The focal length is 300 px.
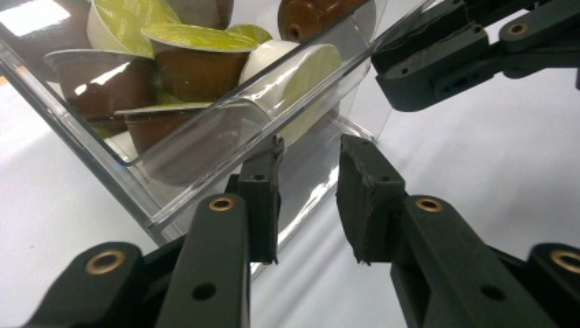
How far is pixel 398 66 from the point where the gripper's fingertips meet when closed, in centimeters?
5.4

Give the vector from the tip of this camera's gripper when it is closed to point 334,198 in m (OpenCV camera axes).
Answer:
(0.019, 0.021, 0.083)

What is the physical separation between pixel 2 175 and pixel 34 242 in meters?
0.062

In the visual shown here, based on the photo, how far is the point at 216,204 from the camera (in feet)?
0.231

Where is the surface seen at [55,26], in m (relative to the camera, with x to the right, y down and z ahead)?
(-0.111, -0.065, 0.139)

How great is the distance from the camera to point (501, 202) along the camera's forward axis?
7.79 inches

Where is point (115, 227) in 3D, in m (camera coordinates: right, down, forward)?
(-0.105, 0.038, 0.178)

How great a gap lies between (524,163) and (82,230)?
303 millimetres

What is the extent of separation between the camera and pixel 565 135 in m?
0.236

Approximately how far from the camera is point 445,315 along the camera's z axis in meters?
0.048

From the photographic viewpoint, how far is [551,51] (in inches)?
3.63

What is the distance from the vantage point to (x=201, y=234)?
0.060 meters

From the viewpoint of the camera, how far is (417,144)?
0.735ft

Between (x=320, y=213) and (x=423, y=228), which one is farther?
(x=320, y=213)

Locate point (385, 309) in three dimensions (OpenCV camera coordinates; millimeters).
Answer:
(51, 78, 158)

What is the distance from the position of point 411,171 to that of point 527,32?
0.412 feet

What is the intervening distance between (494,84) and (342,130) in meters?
0.162

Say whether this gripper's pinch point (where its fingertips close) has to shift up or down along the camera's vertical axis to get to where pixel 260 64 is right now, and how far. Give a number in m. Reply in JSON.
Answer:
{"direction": "up", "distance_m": 0.044}

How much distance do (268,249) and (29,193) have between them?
0.196 meters

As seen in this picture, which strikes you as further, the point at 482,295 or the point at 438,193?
the point at 438,193

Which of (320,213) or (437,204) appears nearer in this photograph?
(437,204)

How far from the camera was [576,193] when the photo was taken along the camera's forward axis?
0.671 feet

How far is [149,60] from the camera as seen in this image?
0.136 m

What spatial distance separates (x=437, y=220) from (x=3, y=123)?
29.4 centimetres

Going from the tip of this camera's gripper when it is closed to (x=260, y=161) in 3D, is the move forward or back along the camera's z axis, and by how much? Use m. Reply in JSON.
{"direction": "back", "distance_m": 0.026}

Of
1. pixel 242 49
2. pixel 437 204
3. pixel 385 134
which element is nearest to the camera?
pixel 437 204

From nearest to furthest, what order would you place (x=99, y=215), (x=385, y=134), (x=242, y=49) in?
(x=242, y=49) → (x=99, y=215) → (x=385, y=134)
